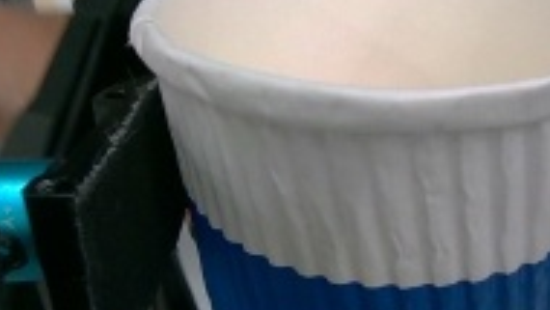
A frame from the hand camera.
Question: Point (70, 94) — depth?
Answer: 0.142 m

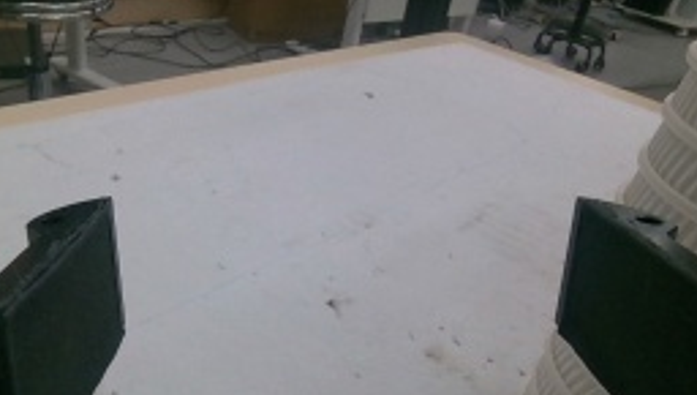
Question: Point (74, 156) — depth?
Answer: 0.354 m

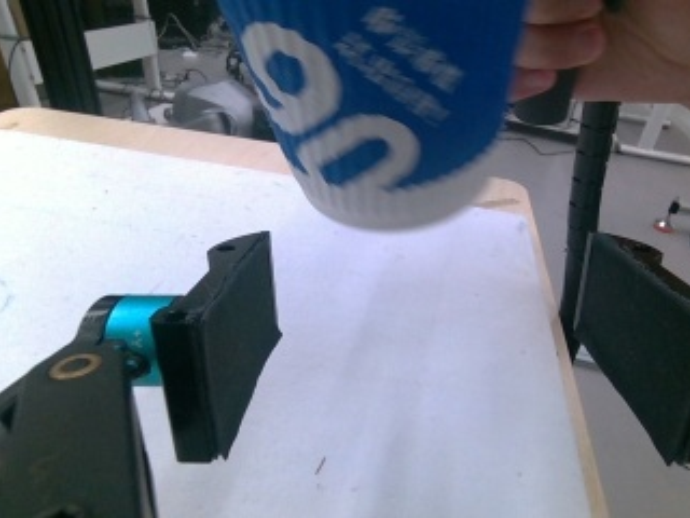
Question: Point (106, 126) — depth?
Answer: 0.549 m

